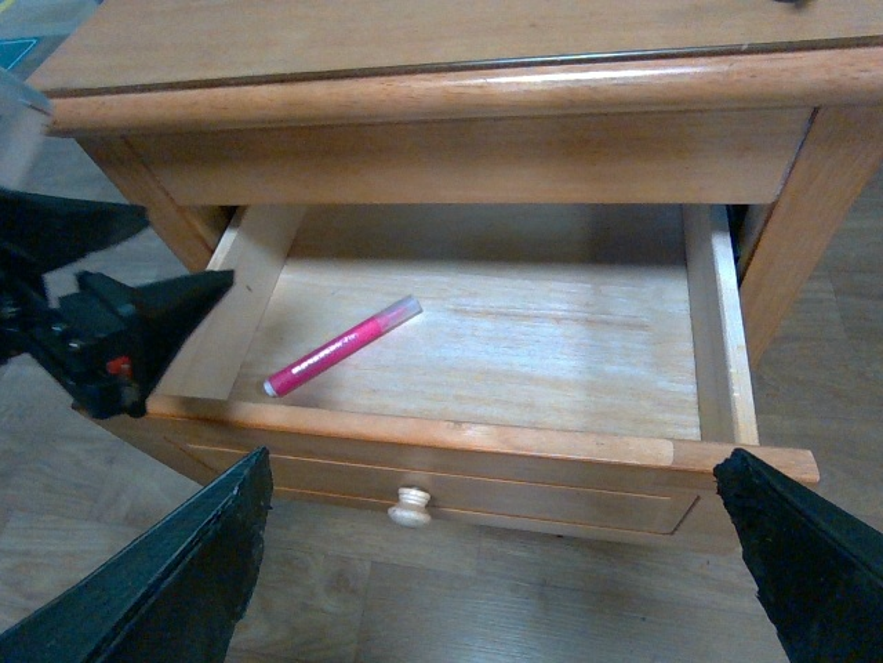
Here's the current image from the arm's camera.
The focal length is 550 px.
The separation between the fingertips and the pink marker measures 12.6 inches.
The gap between the jaw tips and the whole drawer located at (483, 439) is about 5.9 inches.
